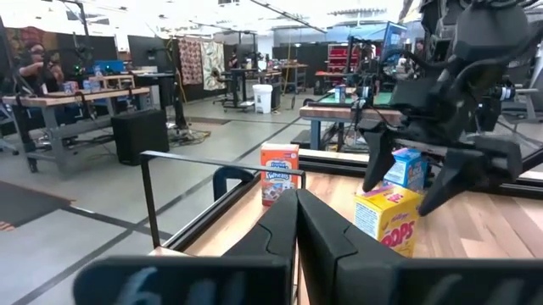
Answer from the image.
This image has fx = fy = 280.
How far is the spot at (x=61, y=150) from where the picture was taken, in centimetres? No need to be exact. It's about 300 centimetres away.
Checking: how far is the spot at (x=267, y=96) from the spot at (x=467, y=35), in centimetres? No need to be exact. Roughly 498 centimetres in a straight line.
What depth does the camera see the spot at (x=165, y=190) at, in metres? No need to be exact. That's 2.58 metres.
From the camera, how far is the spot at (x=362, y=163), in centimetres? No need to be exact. Looks like 74 centimetres.
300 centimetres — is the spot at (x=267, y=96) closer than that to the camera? No
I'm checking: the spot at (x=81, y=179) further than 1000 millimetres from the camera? Yes
